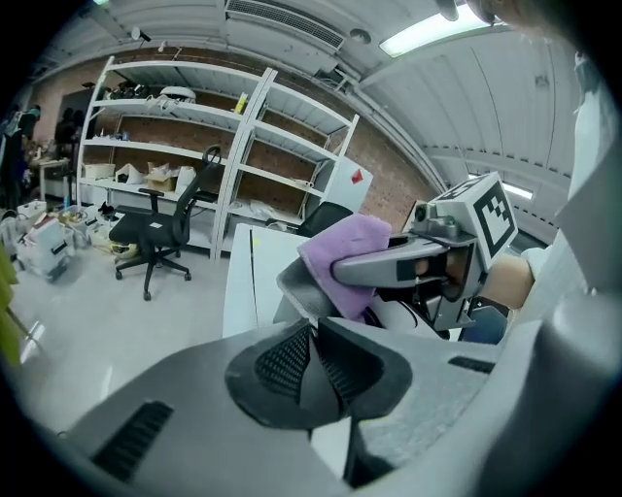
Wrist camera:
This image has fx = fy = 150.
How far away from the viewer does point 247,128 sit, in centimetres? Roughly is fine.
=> I'd say 103 cm.
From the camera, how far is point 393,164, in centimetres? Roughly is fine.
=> Estimated at 245 cm.
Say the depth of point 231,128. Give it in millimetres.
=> Depth: 1343 mm.
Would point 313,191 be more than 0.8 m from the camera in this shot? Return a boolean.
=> True
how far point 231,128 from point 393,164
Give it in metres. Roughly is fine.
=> approx 2.78 m
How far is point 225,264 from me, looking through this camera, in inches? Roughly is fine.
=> The depth is 58 in.
